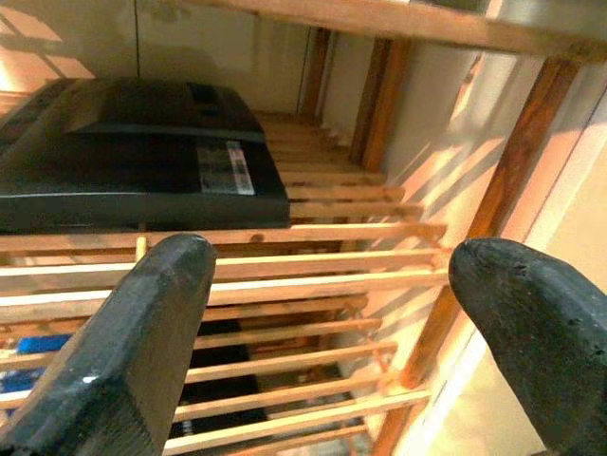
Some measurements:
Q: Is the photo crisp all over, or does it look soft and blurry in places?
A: Soft and blurry in places
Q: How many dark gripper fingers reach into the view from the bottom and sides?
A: Two
Q: Tell me the distance between the camera and the slats at <190, 242>.
A: The slats at <190, 242> sit about 3.5 in away.
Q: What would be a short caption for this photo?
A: Gripper facing a slatted wooden shelf
